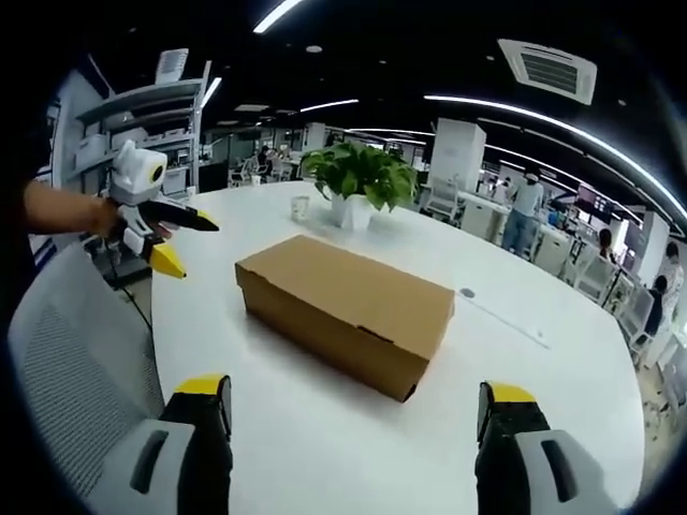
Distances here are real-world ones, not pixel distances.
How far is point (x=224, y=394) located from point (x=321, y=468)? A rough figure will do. Roughly 16 cm in a straight line.
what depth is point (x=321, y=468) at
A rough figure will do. It's roughly 16 cm from the lens.
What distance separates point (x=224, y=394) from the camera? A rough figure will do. Around 8 cm.
